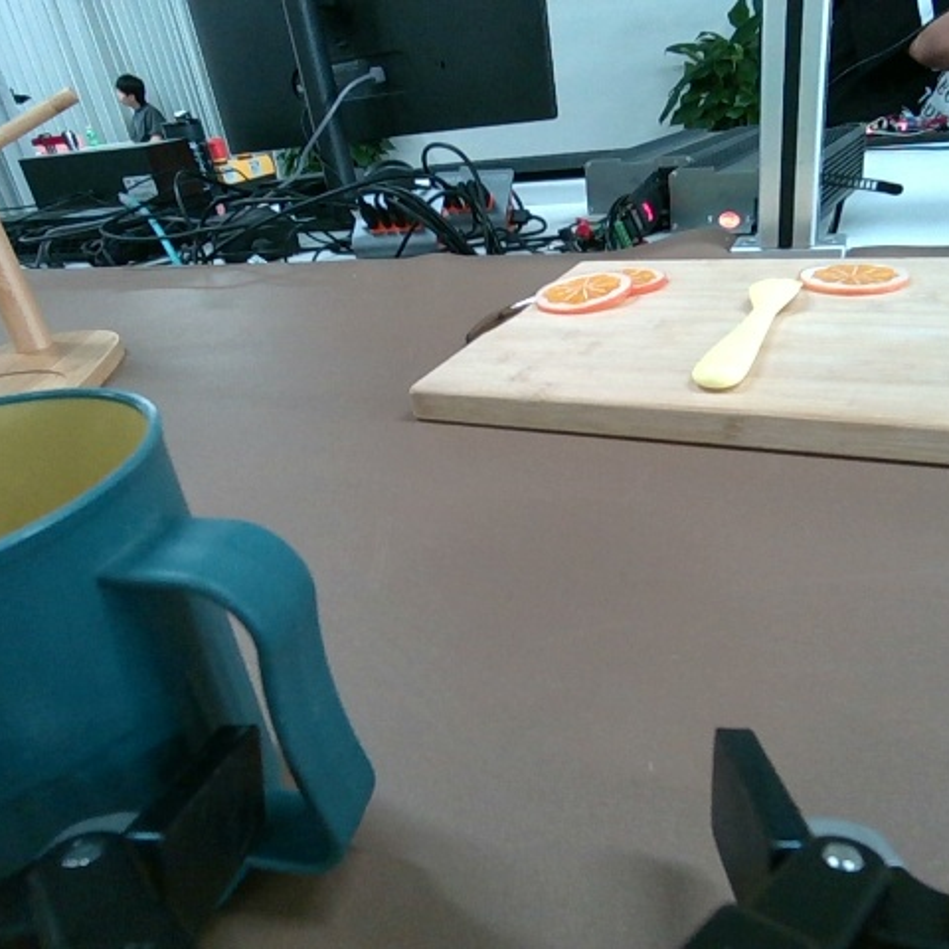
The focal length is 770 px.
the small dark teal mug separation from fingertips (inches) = 3
